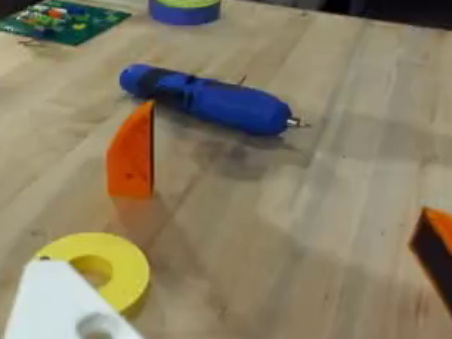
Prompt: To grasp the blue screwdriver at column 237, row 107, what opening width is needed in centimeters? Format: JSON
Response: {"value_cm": 4.2}

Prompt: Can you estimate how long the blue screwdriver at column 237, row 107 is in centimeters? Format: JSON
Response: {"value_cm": 21.5}

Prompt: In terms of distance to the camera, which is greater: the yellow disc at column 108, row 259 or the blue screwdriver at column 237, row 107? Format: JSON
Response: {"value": "blue screwdriver"}

